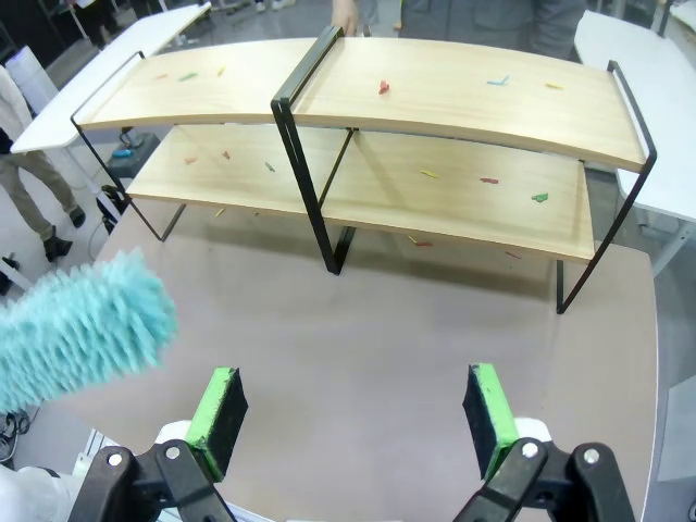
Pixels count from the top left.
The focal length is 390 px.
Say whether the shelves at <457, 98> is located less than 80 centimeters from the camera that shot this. yes
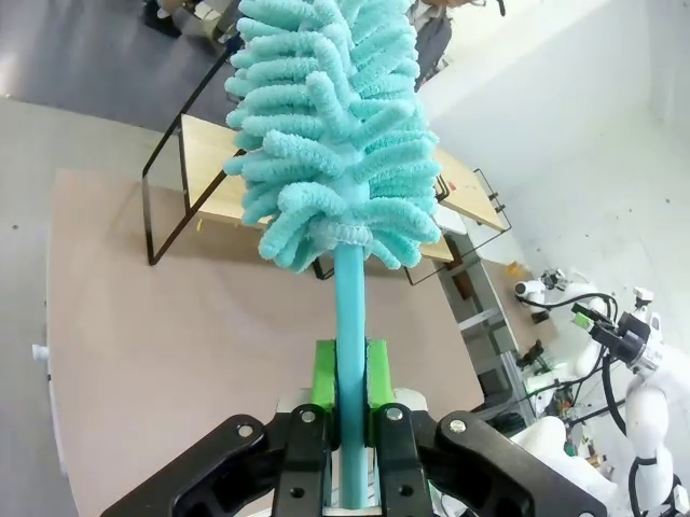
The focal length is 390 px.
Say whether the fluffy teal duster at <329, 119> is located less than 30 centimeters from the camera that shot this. yes
